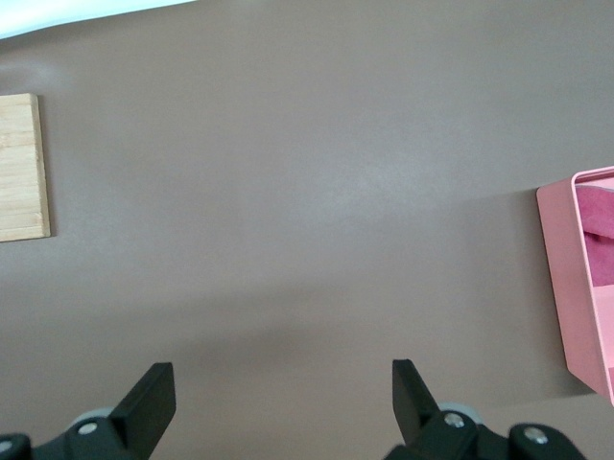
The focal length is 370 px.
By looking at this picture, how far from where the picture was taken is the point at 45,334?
0.618 metres

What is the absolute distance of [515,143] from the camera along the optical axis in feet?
1.925

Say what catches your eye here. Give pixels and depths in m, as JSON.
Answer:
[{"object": "cloth", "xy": [599, 210], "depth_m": 0.558}, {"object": "bin", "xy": [576, 288], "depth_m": 0.520}]

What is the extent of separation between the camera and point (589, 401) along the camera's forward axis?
0.581 metres

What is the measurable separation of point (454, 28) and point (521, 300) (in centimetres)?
44.9

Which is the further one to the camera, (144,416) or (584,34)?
(584,34)

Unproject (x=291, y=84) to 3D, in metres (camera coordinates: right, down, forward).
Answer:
(-0.030, -0.239, 0.602)

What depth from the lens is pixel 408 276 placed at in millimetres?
594

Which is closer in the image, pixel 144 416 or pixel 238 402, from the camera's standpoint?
pixel 144 416

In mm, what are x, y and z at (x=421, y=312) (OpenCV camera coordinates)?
(179, 130, 593)

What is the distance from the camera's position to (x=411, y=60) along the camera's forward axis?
593 millimetres

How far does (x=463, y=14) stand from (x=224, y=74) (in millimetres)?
398

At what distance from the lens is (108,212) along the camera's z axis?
0.614 metres

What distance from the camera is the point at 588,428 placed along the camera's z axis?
58.1cm

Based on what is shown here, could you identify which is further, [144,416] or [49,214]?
[49,214]

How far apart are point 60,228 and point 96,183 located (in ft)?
0.319

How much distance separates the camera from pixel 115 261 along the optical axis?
0.614 metres

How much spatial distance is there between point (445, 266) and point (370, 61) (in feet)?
1.152
